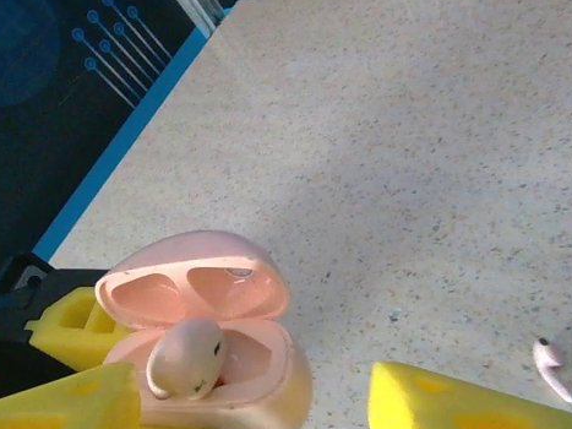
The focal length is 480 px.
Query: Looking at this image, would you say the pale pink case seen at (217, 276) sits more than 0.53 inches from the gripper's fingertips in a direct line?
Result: yes
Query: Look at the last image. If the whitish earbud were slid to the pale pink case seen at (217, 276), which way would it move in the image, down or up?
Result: up
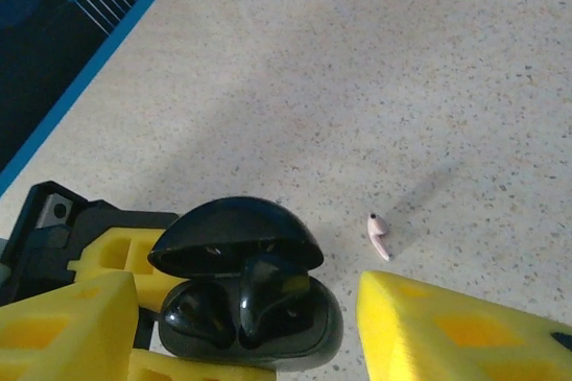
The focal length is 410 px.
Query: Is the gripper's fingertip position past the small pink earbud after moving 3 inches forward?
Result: no
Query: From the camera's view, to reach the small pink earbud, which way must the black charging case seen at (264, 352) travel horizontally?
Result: right
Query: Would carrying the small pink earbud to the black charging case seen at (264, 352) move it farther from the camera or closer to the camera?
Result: closer
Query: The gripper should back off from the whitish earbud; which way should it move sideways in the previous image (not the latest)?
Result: right
